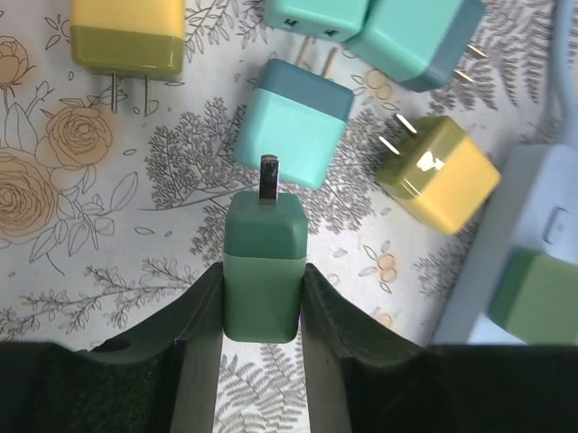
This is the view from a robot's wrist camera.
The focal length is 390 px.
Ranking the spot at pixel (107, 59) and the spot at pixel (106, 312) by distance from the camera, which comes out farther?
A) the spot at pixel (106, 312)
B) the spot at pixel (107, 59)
A
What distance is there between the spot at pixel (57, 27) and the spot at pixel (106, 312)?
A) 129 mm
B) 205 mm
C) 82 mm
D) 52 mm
A
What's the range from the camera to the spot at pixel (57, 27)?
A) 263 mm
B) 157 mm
B
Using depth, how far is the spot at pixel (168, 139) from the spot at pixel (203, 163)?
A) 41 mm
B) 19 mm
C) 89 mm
B
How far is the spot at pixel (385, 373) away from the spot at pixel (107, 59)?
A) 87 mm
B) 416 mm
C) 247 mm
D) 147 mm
D
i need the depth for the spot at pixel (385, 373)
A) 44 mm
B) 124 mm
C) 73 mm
A
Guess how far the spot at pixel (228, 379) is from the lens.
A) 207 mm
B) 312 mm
A
